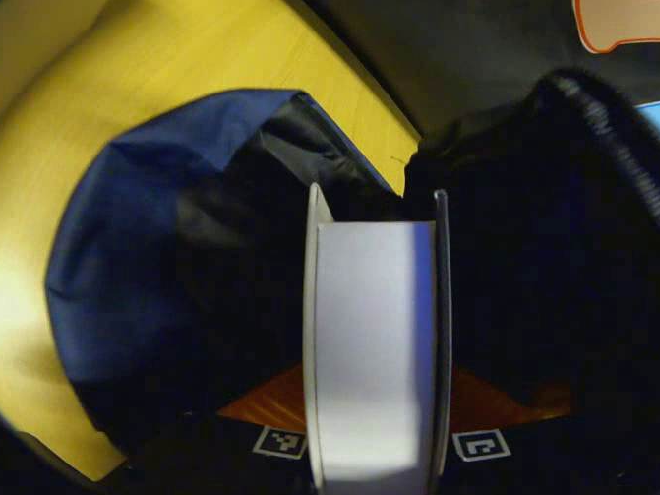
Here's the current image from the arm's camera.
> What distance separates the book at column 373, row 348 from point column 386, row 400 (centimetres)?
Approximately 1.5 centimeters.
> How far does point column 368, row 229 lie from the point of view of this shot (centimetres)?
Approximately 7.6 centimeters.
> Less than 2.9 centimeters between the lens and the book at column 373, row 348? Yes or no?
No.
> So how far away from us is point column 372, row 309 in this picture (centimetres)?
Approximately 7.1 centimeters.
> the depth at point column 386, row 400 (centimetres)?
Approximately 6.6 centimeters.
